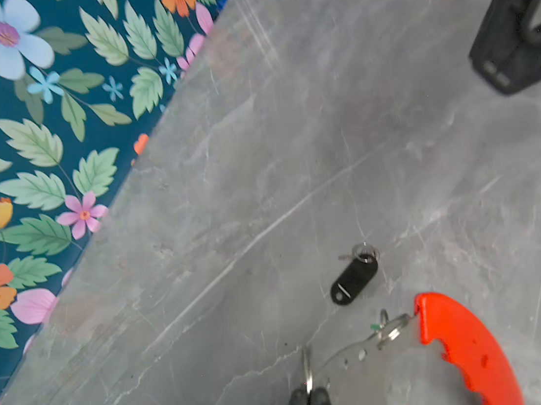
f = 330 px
What's the straight distance from the point at (80, 335) over to the point at (113, 13) in inches?
16.1
Which one is farther, camera-wise: the point at (113, 13) or the point at (344, 215)?
point at (113, 13)
Between the point at (80, 335) and the point at (149, 163), which is nearer the lens?
point at (80, 335)
The point at (217, 137): more than 40 in from the lens or not?
No.
The point at (22, 125) vs the point at (174, 268), which is nearer the lens?
point at (174, 268)
how far away is the point at (174, 268) from the point at (217, 137)
Answer in inches.
6.7
What's the straight distance from the point at (22, 125) over to the point at (149, 163) in inches?
5.6
